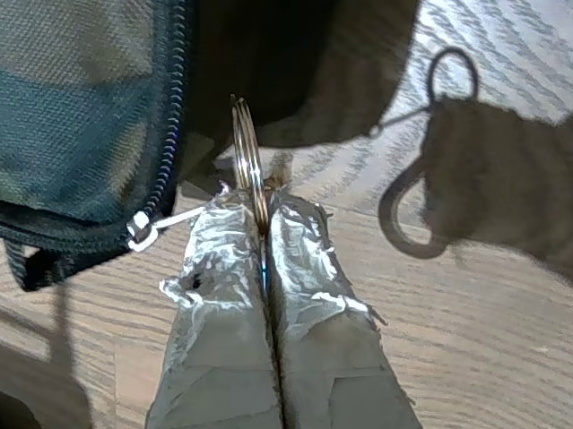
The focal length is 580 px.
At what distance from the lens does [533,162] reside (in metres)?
0.262

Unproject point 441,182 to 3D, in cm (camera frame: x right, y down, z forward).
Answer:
(7.0, -1.4, 27.7)

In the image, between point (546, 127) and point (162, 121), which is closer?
point (162, 121)

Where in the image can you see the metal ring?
[248, 163]

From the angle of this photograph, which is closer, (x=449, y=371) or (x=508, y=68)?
(x=508, y=68)

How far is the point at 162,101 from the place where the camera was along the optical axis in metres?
0.134

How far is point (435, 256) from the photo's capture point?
291mm

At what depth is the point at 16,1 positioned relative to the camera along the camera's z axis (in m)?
0.123

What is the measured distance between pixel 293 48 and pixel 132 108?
14.6cm

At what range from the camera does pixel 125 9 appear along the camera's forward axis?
0.406 ft

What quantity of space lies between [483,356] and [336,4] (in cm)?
18.5

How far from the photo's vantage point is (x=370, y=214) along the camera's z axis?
0.963 feet

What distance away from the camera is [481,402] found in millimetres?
310

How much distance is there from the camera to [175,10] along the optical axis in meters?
0.124

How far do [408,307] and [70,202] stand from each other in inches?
7.95

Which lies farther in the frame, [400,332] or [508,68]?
[400,332]

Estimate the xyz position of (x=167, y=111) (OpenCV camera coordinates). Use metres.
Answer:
(-0.028, -0.024, 0.135)

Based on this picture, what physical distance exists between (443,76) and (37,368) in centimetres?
35.5
